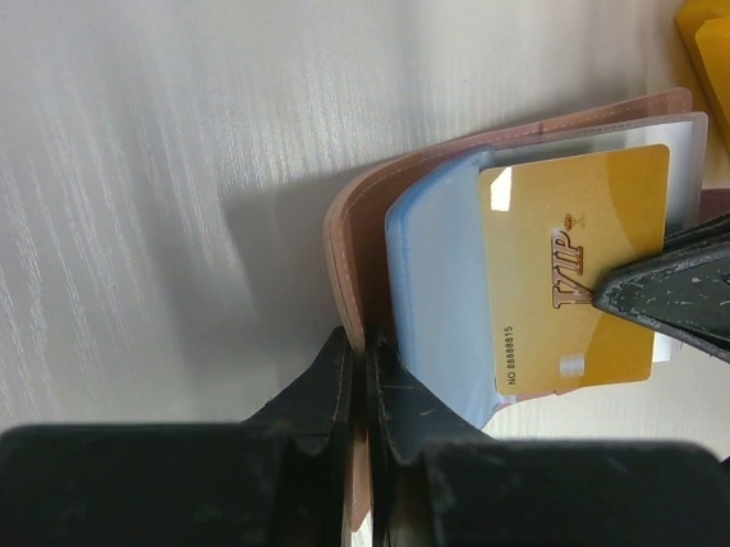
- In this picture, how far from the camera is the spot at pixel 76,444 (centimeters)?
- ~3.3 centimeters.
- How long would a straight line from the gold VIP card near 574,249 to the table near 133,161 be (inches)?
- ~5.0 inches.
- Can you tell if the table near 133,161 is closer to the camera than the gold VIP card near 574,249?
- Yes.
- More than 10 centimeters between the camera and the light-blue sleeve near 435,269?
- Yes.
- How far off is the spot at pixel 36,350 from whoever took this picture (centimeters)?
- ~10.9 centimeters.
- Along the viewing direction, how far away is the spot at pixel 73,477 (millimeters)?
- ~32 millimeters.
